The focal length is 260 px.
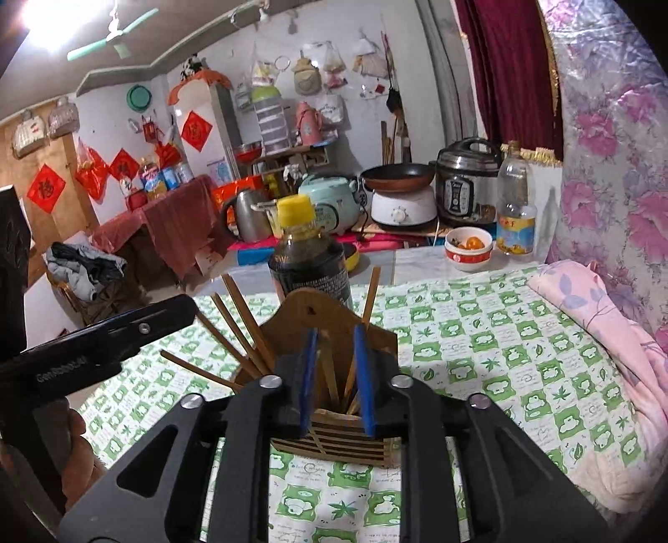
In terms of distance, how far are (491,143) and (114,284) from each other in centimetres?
224.6

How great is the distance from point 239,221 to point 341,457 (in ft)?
3.181

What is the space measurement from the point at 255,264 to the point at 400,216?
19.99 inches

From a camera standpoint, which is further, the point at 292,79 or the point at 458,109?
the point at 292,79

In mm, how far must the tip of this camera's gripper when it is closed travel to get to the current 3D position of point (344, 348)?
99

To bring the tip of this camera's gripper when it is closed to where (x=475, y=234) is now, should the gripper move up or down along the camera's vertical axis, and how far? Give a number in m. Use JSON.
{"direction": "up", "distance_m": 0.119}

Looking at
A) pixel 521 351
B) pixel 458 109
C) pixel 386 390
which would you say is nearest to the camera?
pixel 386 390

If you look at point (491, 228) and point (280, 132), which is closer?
point (491, 228)

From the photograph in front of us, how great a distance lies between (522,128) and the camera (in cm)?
52.6

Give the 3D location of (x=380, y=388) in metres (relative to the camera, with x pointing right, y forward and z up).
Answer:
(0.015, 0.076, -0.039)

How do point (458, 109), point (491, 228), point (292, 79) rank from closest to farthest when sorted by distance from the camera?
point (491, 228)
point (458, 109)
point (292, 79)

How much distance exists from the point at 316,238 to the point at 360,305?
11.94 inches

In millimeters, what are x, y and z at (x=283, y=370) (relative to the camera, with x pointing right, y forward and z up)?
(-20, 91, -39)

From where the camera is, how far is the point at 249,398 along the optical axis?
7.1 centimetres

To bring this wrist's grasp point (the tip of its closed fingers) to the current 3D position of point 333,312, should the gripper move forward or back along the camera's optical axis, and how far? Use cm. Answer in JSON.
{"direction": "forward", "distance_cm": 8.0}

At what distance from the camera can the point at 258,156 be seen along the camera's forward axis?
6.465 feet

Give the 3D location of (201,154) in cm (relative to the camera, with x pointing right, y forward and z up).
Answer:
(-131.0, 210.1, 110.9)

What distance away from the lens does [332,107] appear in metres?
1.896

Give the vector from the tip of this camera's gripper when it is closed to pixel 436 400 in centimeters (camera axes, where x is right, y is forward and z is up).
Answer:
(3.0, -6.2, -0.5)

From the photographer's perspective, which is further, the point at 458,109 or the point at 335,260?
the point at 458,109

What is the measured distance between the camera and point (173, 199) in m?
1.542

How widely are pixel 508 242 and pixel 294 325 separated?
0.548 m

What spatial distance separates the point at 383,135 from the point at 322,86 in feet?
2.319

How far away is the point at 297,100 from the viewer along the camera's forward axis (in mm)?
1961

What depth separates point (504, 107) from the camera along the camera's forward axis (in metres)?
0.585

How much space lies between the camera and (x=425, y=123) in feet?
5.708

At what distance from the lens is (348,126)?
6.737 ft
